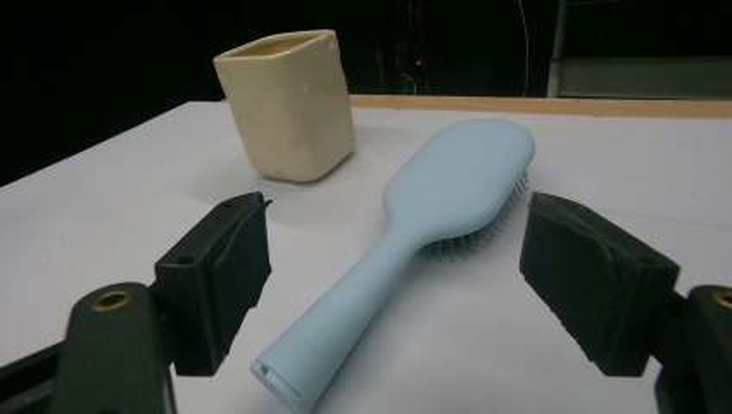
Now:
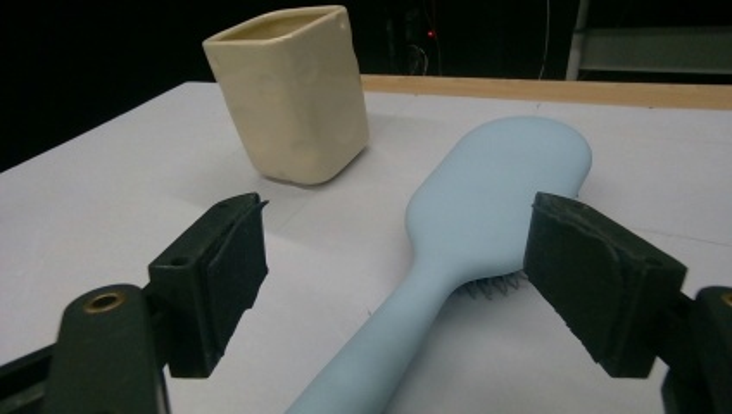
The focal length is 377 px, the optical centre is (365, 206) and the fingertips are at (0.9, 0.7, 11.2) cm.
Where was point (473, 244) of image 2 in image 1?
[436, 211]
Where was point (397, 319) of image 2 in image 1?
[371, 271]
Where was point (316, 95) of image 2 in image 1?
[310, 103]
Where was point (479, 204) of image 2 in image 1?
[442, 184]
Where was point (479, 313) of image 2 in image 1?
[443, 271]
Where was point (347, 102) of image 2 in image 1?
[336, 111]
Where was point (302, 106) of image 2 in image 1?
[298, 111]
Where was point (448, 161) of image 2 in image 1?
[419, 153]
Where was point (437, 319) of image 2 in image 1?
[406, 274]
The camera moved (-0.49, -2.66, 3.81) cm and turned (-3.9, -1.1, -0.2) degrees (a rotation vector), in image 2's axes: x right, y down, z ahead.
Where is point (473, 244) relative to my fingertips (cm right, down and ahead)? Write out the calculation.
Same point in image 1: (436, 211)
Lens distortion: small
Corrected for the turn = (436, 211) rotated by (3.9, 1.1, 0.2) degrees = (444, 186)
Shift in y = 186 - 244 = -58 px
Pixels from centre = 186 - 206 = -20 px
Depth = (focal length * move down - pixels from centre * move ahead) / shift = (377 * (-2.66) - (-20) * 3.81) / (-58) = (-1002.82 - (-76.2)) / (-58) = -926.62 / (-58) = 16.0 cm
Right of the camera = (x - centre x) * depth / focal length = (473 - 365) * 16.0 / 377 = 4.6 cm
Down from the camera = (y - centre y) * depth / focal length = (244 - 206) * 16.0 / 377 = 1.6 cm
Offset = (right, down, depth) - fingertips = (4.6, 1.6, 16.0) - (0.9, 0.7, 11.2) = (3.7, 0.9, 4.8) cm
Between the fingers? no
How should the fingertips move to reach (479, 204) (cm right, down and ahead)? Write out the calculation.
Same point in image 1: (442, 184)
Lens distortion: small
Corrected for the turn = (442, 184) rotated by (3.9, 1.1, 0.2) degrees = (450, 158)
Shift in y = 158 - 204 = -46 px
Pixels from centre = 158 - 206 = -48 px
Depth = (focal length * move down - pixels from centre * move ahead) / shift = (377 * (-2.66) - (-48) * 3.81) / (-46) = (-1002.82 - (-182.88)) / (-46) = -819.94 / (-46) = 17.8 cm
Right of the camera = (x - centre x) * depth / focal length = (479 - 365) * 17.8 / 377 = 5.4 cm
Down from the camera = (y - centre y) * depth / focal length = (204 - 206) * 17.8 / 377 = -0.1 cm
Offset = (right, down, depth) - fingertips = (5.4, -0.1, 17.8) - (0.9, 0.7, 11.2) = (4.5, -0.8, 6.6) cm
Between the fingers? no
